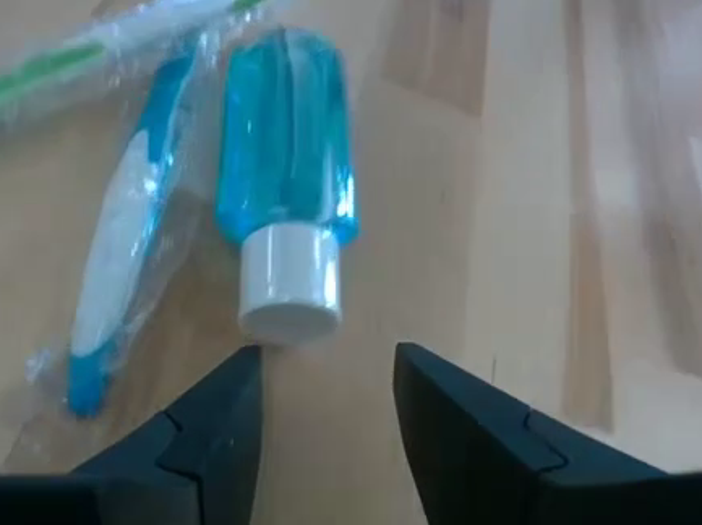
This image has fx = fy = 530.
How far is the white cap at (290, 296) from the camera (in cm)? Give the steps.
Real size ≈ 2.7 cm
Endpoints: (290, 222), (290, 344)
Size in the image = 344 − 222 = 122 px
Distance from the camera = focal length × real size / size in the image = 530 × 2.7 / 122 = 11.7 cm
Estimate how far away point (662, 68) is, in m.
0.229
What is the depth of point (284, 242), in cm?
11.2
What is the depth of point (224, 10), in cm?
17.2
